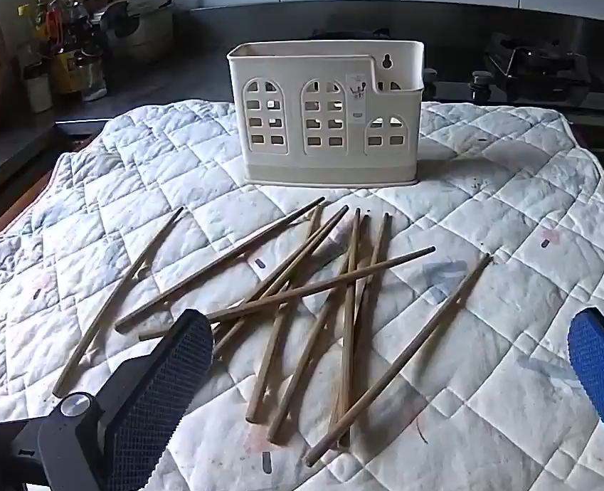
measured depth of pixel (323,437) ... 24.8 centimeters
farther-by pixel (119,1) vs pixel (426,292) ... 61.0 centimeters
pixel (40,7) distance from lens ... 85.6 centimeters
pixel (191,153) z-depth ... 56.4 centimeters
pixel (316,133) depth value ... 43.5 centimeters
